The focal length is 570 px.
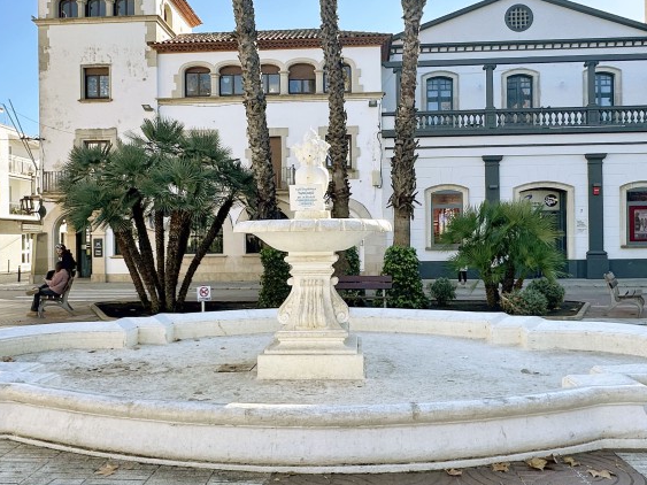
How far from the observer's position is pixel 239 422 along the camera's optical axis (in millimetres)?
3786

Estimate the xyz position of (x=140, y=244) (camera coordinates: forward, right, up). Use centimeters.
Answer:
(1247, -397, -3)

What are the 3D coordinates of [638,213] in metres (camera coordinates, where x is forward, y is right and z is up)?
(23.35, 12.85, 1.20)

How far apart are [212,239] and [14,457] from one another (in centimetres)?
896

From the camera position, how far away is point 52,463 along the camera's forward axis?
3.94 m

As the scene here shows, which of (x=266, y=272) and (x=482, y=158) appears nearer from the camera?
(x=266, y=272)

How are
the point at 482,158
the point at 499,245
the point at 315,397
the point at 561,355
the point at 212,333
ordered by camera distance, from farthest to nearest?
the point at 482,158, the point at 499,245, the point at 212,333, the point at 561,355, the point at 315,397

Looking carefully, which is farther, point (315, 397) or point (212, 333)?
point (212, 333)

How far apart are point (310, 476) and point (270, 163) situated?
9859 millimetres

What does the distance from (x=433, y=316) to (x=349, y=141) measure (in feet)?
56.4

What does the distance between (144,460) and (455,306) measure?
34.2 ft

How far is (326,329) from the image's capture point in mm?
5690

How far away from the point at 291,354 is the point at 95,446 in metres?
2.04

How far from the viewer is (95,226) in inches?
479

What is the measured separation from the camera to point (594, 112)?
2347 centimetres

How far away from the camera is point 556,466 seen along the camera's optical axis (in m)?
3.84

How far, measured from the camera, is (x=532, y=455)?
154 inches

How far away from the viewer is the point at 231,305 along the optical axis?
45.7 ft

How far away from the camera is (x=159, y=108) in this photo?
84.0 feet

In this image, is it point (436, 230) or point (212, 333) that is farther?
point (436, 230)

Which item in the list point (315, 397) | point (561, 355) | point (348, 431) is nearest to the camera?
point (348, 431)

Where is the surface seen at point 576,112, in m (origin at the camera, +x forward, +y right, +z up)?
(23.58, 10.46, 5.40)

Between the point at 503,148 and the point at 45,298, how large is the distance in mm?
18114
